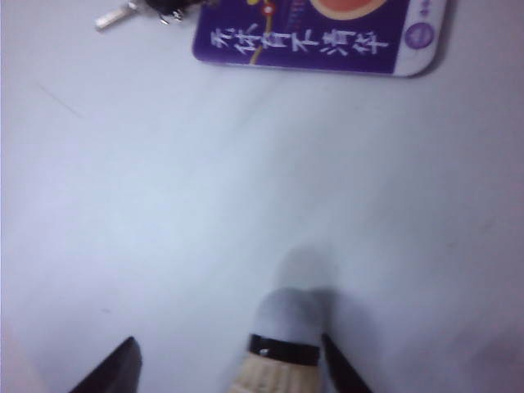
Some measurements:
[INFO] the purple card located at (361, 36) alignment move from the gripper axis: 1.8 inches to the right / 2.3 inches up
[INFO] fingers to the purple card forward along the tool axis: 4.0 inches
